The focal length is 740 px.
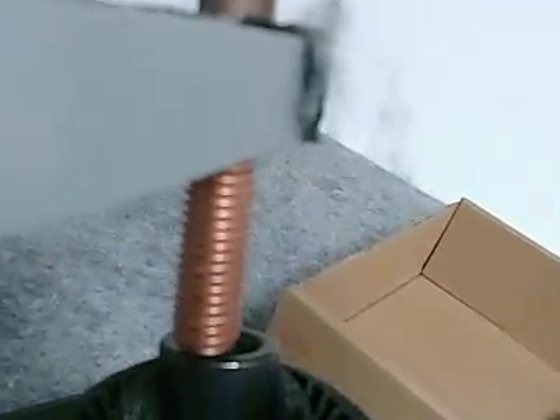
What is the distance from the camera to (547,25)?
1.406ft

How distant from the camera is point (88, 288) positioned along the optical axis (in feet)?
1.03

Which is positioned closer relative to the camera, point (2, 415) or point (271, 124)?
point (271, 124)

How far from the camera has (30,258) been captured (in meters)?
0.32

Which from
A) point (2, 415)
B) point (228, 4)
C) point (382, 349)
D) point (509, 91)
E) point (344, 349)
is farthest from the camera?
point (509, 91)

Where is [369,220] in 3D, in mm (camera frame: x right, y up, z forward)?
(53, -6, 444)

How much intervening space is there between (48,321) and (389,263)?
6.11 inches

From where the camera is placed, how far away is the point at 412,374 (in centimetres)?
33.2

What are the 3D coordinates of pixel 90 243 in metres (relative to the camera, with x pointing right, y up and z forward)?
(-0.087, -0.016, 0.338)

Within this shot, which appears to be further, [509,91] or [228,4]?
[509,91]

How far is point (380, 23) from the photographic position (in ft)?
1.58

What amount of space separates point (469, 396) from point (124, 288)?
161 millimetres

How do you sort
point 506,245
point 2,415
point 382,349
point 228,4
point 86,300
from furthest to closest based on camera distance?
point 506,245 → point 382,349 → point 86,300 → point 2,415 → point 228,4

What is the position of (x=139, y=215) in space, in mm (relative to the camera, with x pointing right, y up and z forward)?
(-71, -3, 371)

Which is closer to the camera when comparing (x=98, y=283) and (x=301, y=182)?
(x=98, y=283)

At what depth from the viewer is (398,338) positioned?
1.154 feet

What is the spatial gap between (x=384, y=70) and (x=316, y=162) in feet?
0.24

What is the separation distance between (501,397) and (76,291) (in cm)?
19.5

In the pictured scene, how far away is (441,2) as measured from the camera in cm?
45.6

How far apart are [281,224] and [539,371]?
0.494 feet

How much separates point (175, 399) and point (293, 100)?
47mm

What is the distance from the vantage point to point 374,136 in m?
0.51

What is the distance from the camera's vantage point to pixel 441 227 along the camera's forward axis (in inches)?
15.06
